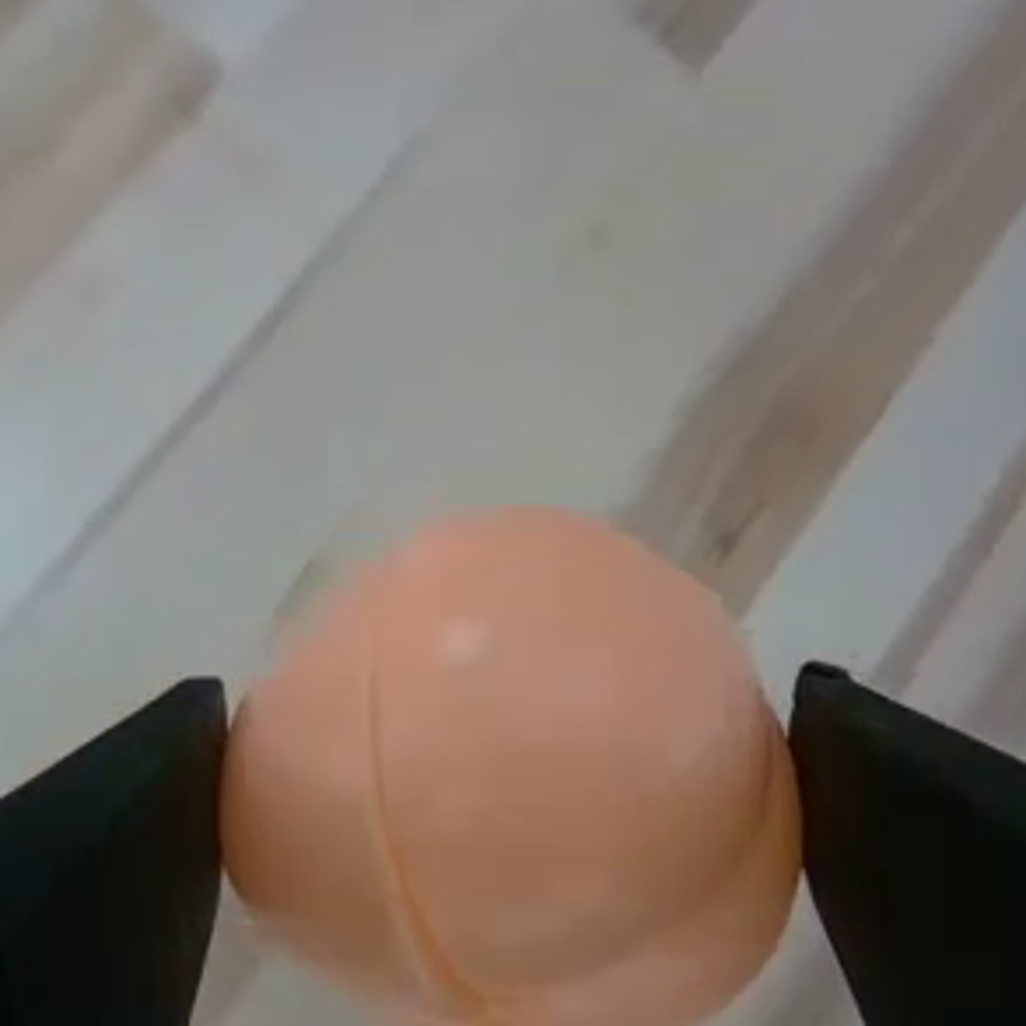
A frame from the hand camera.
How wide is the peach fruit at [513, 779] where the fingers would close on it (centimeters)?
5.0
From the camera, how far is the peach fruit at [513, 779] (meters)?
0.088
